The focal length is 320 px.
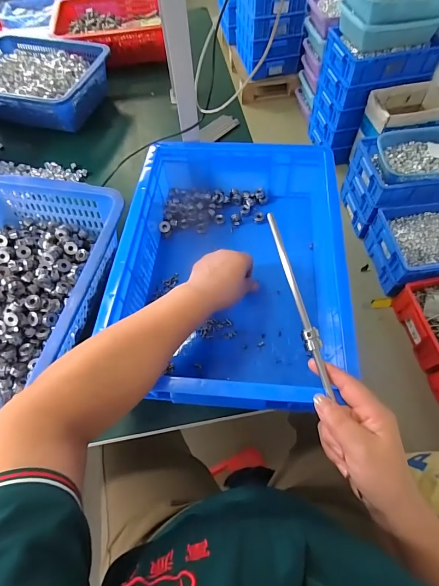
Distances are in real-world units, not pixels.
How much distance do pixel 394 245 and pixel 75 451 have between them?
1.306 metres

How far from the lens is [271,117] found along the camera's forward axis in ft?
7.243

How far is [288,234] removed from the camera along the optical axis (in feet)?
1.871

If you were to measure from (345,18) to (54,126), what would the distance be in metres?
1.357

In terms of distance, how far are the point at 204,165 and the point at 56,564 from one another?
546 millimetres

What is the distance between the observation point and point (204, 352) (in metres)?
0.465

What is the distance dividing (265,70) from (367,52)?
81.4cm

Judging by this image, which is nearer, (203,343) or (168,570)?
(168,570)

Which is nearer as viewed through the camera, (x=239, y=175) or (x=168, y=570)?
(x=168, y=570)

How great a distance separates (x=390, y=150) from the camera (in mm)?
1372

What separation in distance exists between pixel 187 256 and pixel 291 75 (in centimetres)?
202.2

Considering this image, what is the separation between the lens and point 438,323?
1.148 metres

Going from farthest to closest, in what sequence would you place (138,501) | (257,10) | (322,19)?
(257,10) → (322,19) → (138,501)

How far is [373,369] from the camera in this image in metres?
1.290

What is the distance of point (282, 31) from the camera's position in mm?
1759

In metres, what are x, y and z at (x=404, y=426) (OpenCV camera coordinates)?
(0.686, 0.491, 1.185)

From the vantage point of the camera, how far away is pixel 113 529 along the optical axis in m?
0.516

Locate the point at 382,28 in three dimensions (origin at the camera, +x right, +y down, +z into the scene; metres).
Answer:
(0.655, -1.063, 1.241)

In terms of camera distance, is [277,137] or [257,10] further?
[277,137]

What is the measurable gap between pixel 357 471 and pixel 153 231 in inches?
17.27

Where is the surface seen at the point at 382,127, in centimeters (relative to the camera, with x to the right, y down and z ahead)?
(72.2, -73.4, 138.0)

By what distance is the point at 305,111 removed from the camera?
6.655 ft

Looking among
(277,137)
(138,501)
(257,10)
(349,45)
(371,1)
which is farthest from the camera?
(277,137)
